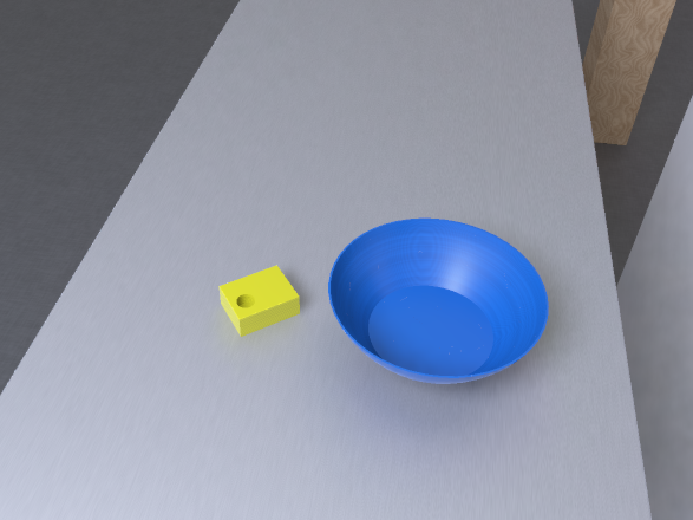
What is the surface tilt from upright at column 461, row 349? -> 90°
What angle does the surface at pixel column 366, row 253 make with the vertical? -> 31°
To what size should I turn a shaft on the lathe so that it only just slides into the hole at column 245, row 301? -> 1.8 centimetres
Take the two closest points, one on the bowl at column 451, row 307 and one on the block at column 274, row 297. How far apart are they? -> 4.4 centimetres
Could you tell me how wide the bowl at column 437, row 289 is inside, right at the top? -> 19.5 centimetres
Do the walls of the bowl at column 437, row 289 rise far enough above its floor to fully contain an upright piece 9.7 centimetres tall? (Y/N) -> N
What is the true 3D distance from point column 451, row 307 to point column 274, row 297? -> 17.6 centimetres
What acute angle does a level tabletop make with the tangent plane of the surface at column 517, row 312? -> 54°
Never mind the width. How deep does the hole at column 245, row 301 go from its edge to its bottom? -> 1.3 centimetres
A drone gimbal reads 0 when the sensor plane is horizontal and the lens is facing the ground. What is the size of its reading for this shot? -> 46°
